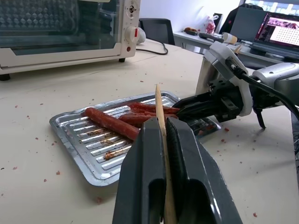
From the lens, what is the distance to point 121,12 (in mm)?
424

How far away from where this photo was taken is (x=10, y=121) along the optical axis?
0.24 m

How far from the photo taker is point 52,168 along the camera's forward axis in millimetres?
181

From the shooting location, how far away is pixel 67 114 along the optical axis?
257 millimetres

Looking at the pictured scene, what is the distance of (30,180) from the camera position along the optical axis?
0.17 metres

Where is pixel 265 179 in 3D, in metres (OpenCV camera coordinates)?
(0.137, 0.077, 0.213)

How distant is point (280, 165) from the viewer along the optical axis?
238mm

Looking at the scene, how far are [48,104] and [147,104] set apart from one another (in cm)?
15.3

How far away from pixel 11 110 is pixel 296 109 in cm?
38.9

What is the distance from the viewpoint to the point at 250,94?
0.839ft

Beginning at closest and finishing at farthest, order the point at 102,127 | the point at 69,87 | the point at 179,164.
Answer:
1. the point at 179,164
2. the point at 102,127
3. the point at 69,87

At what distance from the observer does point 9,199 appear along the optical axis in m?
0.15

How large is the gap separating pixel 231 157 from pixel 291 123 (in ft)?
0.68

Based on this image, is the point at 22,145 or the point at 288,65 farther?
the point at 288,65

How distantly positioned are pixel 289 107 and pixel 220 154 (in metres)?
0.11

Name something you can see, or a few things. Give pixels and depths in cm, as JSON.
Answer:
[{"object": "wooden skewer", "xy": [158, 109], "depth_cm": 11.5}]

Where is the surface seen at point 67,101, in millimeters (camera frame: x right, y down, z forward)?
(-130, -20, 296)

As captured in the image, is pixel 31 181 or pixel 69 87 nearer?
pixel 31 181
